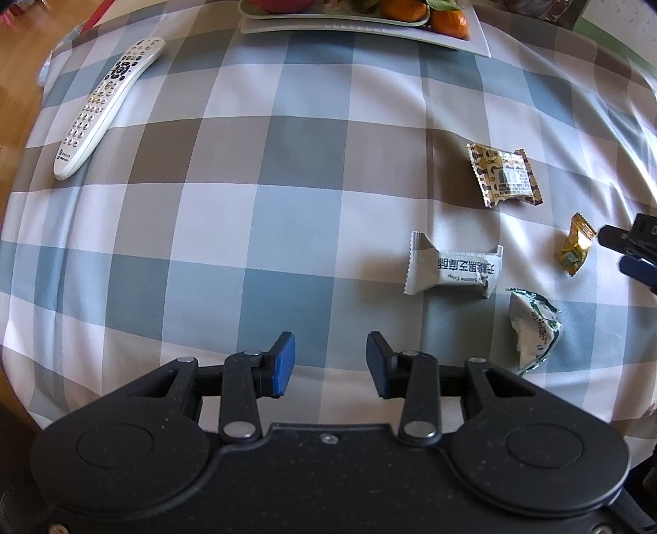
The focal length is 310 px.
So how far away from us is the point at column 201, row 64 in this picture? 23.8 cm
From where this photo was taken, how far away is the point at column 309, row 216? 21.8 cm
Depth order question: does the point at column 347, row 57 come after the point at column 316, row 390 going away from the camera? Reply YES or NO. YES
